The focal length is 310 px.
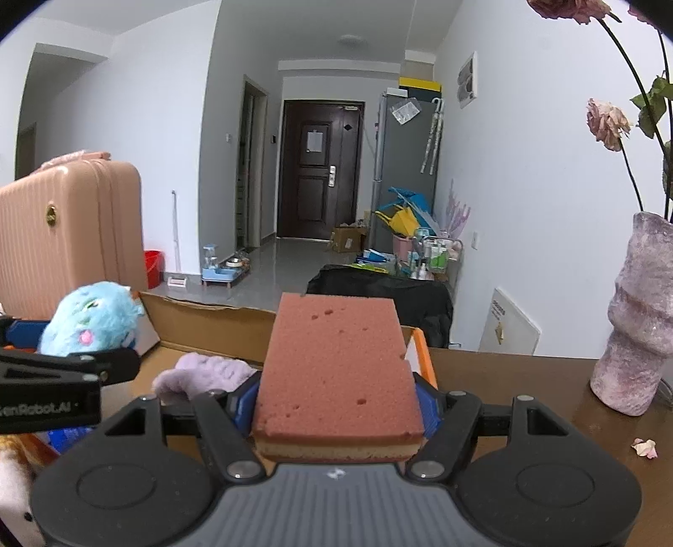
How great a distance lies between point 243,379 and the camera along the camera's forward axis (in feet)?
0.76

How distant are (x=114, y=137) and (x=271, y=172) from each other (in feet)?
7.41

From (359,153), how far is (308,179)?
82.1cm

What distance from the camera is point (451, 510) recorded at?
43mm

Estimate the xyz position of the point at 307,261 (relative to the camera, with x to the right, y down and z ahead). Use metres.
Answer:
(-0.352, -0.486, 3.575)

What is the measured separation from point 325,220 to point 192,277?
2.43 meters

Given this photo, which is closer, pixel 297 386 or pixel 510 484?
pixel 510 484

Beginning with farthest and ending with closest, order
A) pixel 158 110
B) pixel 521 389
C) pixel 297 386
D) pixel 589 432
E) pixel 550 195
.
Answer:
pixel 158 110 → pixel 550 195 → pixel 521 389 → pixel 589 432 → pixel 297 386

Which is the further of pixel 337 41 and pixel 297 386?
pixel 337 41

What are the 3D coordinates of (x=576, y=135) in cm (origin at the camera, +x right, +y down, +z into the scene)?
(69.5, -49.2, 61.2)

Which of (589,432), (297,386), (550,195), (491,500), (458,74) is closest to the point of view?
(491,500)

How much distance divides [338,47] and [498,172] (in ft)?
10.26

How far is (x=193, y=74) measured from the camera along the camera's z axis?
6.214 ft

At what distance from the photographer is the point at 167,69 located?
1863 mm

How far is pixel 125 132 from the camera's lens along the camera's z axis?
82.53 inches

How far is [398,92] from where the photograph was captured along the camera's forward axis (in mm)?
2270

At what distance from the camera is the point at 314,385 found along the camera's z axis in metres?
0.12

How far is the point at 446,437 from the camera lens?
6.8cm

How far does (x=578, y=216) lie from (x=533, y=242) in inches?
10.86

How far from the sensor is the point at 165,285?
2.64 metres

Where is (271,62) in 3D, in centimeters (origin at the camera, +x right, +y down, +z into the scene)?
(-86.8, -315.3, 313.6)

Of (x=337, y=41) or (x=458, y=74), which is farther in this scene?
(x=337, y=41)

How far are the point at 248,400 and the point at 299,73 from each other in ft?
15.91
